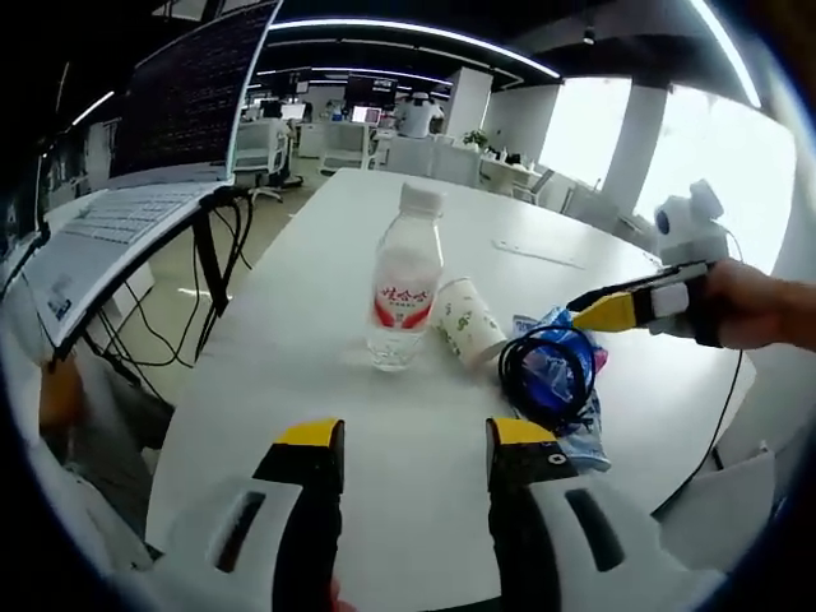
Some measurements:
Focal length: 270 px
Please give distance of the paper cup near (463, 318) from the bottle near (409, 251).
108 millimetres
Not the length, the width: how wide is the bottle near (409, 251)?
49 millimetres
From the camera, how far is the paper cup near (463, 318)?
267 millimetres
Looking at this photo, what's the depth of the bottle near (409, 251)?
187 millimetres
